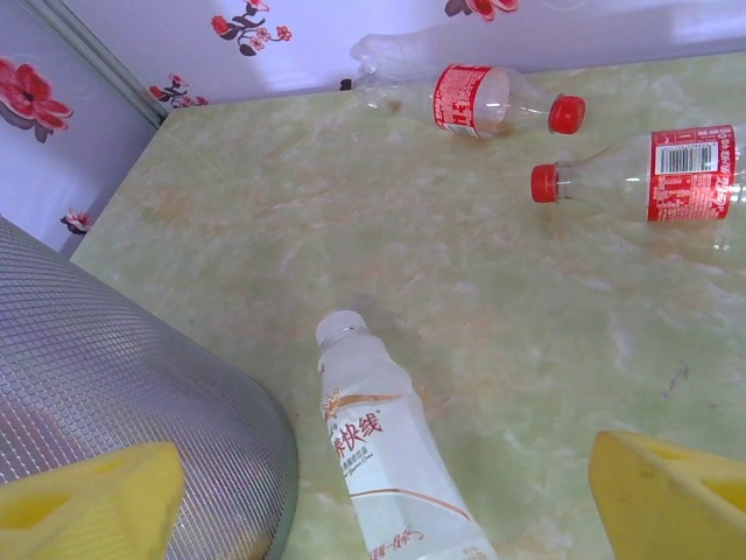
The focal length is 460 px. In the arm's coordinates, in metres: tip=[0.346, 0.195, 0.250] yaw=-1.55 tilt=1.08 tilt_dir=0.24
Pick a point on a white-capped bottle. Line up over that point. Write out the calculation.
White-capped bottle: at (379, 443)
Where the gripper would land: (535, 541)
Offset right in the image ≈ -0.072 m
Offset up in the image ≈ 0.051 m
Image right, in the arm's axes = (cos(yaw), sin(yaw)) = (cos(-1.55), sin(-1.55)) = (0.021, -1.000)
Image up, in the arm's axes = (-sin(yaw), cos(yaw)) = (1.000, 0.021)
Move = offset right * image right + offset up * image up = -0.072 * (0.021, -1.000) + 0.051 * (1.000, 0.021) = (0.049, 0.073) m
New position = tip + move = (0.346, 0.195) + (0.049, 0.073) = (0.395, 0.268) m
Length of the move = sqrt(0.049^2 + 0.073^2) = 0.088 m
Already lined up (within 0.02 m)? 0.088 >= 0.02, so no
